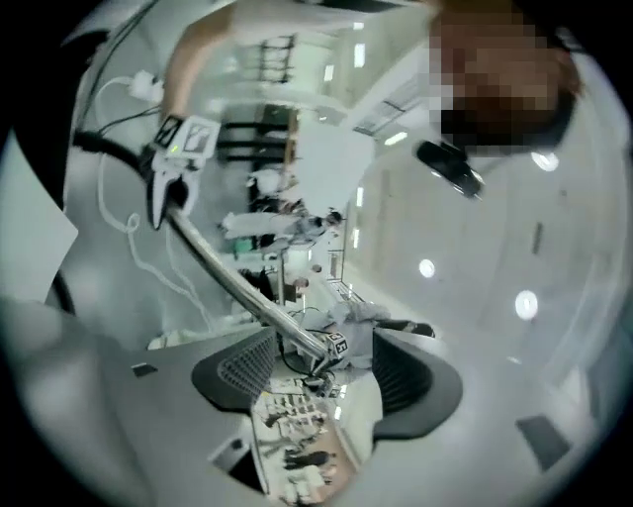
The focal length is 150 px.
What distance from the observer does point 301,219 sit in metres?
1.891

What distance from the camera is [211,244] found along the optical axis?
52.89 inches

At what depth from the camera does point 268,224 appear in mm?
1762

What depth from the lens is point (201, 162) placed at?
941 mm

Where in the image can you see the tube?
(238, 282)
